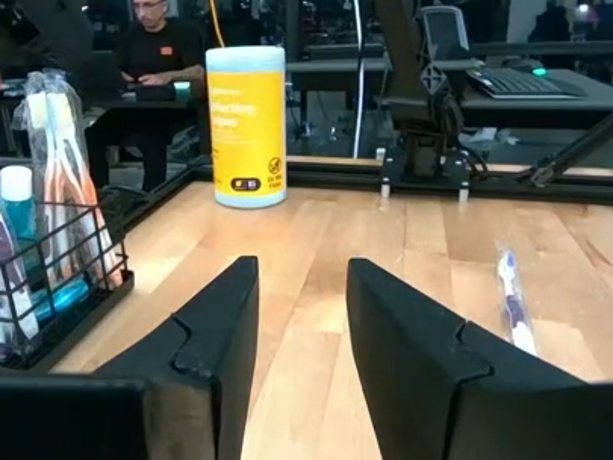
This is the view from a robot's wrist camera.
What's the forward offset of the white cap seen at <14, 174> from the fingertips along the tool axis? 0.26 m
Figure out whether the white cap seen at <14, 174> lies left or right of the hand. Left
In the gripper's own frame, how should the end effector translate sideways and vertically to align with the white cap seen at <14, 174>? Left: 0.20 m, then down: 0.06 m
